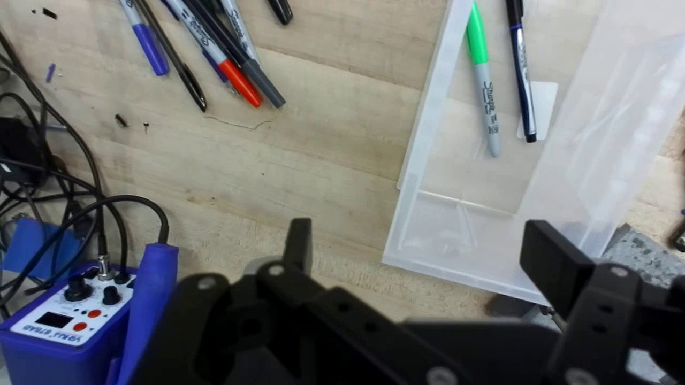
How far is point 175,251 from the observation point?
0.417 metres

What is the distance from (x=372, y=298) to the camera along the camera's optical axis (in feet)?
1.505

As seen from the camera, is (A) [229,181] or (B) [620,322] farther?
(A) [229,181]

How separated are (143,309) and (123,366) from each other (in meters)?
0.060

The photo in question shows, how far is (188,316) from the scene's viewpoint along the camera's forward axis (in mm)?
93

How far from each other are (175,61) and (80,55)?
10.8 centimetres

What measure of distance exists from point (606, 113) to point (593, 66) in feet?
0.259

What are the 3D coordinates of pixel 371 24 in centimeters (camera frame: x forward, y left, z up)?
(34.9, -2.4, 15.0)

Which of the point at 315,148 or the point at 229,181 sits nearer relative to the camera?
the point at 315,148

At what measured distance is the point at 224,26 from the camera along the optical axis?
0.356 metres

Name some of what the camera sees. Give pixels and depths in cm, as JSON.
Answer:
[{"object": "green-capped marker", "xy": [487, 102], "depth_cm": 34.2}, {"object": "dark pen", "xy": [524, 86], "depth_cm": 33.5}]

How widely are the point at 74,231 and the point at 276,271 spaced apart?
448mm

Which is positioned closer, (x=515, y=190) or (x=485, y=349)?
(x=485, y=349)

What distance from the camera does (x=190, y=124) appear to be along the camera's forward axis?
411 millimetres

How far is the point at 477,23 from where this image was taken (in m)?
0.320

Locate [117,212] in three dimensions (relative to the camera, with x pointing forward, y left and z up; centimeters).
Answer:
(45.8, 26.6, -2.2)

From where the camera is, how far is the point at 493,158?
0.371 metres

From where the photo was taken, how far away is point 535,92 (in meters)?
0.345
